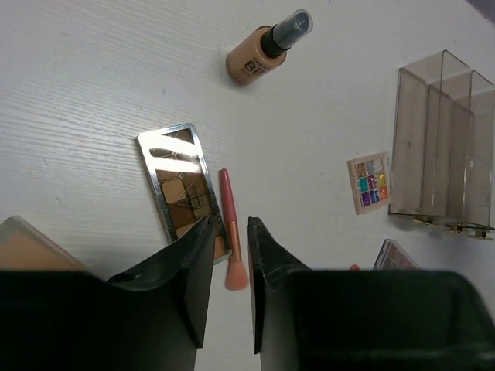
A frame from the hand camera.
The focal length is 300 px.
Query: Is the brown palette seen at x=171, y=151 still farther away than 7.6 centimeters along the line the tool tip is pointing?
Result: yep
Query: does the gripper's pointing line pass within 0.91 centimeters of the frosted beige bottle
Result: nope
Query: How far does the brown palette seen at x=171, y=151 sit to either side of the jaws?
Result: 5.7 centimeters to the left
Query: how far till the fingertips are even with the frosted beige bottle
Result: 17.4 centimeters
